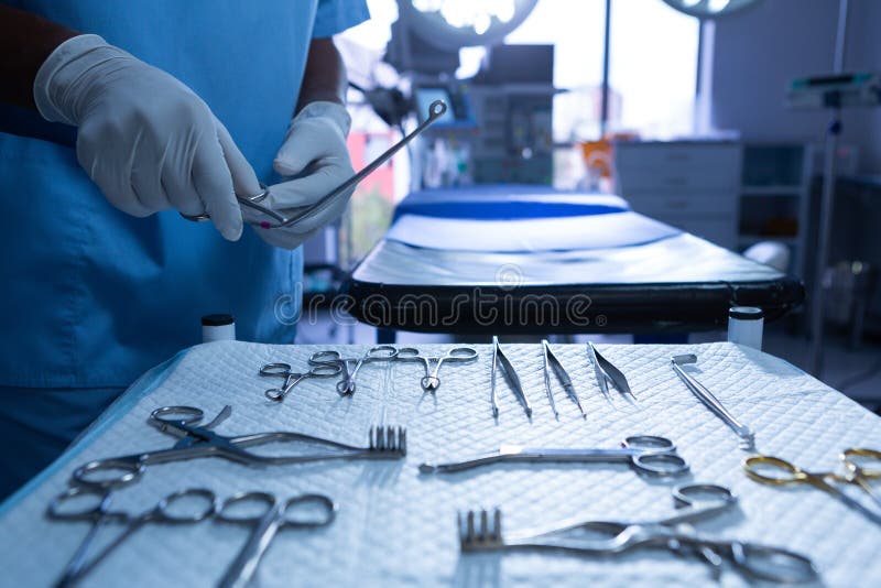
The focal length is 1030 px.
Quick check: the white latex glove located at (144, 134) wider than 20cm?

Nope.

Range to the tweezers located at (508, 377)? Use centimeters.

Roughly 72.0cm.

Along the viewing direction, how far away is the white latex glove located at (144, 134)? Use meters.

Roughly 0.719m.

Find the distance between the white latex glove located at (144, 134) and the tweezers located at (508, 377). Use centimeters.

Roughly 30.6cm.

